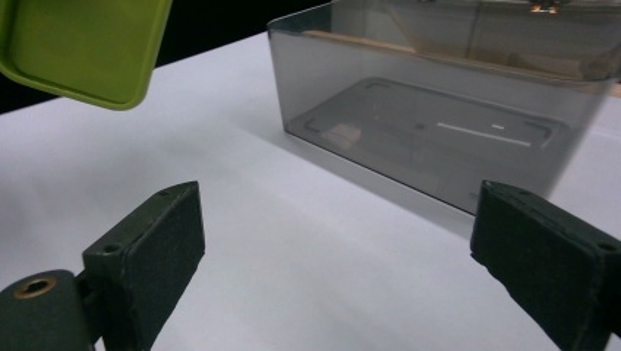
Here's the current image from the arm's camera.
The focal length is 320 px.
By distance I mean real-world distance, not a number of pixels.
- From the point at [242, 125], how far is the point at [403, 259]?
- around 21.7cm
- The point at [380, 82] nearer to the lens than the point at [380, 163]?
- yes
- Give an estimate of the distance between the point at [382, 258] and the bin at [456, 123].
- around 8.9cm
